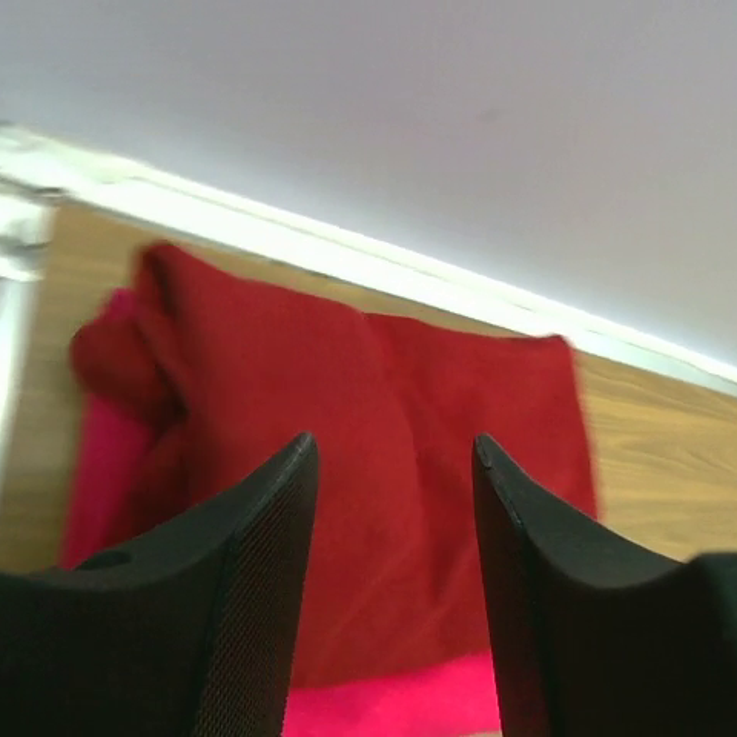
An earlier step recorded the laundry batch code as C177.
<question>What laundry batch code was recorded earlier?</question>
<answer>C177</answer>
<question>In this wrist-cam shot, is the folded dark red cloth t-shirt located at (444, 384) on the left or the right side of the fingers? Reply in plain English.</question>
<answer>The folded dark red cloth t-shirt located at (444, 384)? right.</answer>
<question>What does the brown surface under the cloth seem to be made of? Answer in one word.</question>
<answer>Wood</answer>
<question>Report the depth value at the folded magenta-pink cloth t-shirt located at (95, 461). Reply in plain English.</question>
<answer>23.6 centimeters or so.</answer>
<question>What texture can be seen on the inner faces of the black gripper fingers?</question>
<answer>Fine ridges</answer>
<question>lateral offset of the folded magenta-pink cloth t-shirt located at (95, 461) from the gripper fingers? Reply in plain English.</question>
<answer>Maybe 12.1 centimeters left.</answer>
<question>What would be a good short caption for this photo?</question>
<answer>A gripper hovers over layered cloth on a surface beside a pale wall.</answer>
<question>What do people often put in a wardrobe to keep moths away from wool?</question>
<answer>Cedar blocks or lavender</answer>
